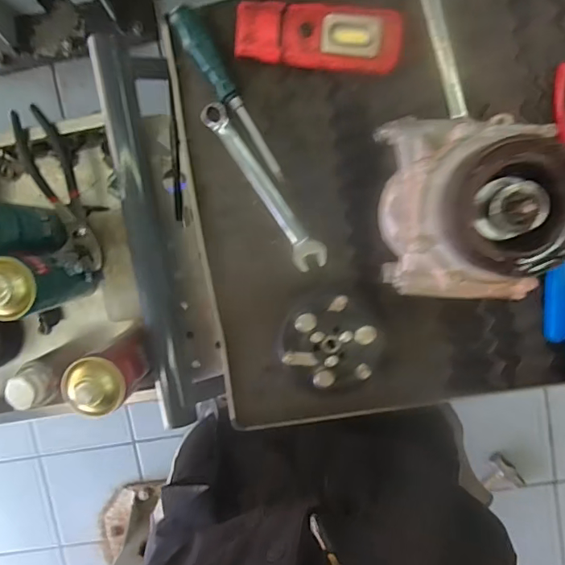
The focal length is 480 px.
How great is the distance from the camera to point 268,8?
0.47 metres

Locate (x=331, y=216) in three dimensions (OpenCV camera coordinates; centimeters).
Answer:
(5.2, -7.0, 51.5)

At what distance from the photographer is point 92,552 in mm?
1438

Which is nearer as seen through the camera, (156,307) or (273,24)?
(273,24)

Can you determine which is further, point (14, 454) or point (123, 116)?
point (14, 454)

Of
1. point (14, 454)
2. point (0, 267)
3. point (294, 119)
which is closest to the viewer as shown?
point (0, 267)

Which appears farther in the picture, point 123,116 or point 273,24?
point 123,116

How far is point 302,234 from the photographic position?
0.52 m

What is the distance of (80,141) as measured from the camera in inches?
23.82

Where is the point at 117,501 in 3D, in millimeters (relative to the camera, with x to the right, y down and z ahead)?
(-481, 634, 1349)

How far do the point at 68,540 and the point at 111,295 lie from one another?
119.1 cm

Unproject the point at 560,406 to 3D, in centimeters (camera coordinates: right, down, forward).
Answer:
(79.8, 35.9, 139.8)

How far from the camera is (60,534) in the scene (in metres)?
1.42

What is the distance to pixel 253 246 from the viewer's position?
1.667 feet

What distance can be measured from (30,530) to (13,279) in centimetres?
140.2

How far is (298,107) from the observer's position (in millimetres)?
506

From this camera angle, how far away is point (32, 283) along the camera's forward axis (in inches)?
18.31

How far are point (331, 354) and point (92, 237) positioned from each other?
0.32 metres

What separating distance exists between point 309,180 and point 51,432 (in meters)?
1.24

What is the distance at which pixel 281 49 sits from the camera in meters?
0.47

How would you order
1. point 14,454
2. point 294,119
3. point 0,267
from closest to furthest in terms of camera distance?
point 0,267
point 294,119
point 14,454

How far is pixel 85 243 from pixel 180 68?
0.23 m

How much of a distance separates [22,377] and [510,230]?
19.39 inches
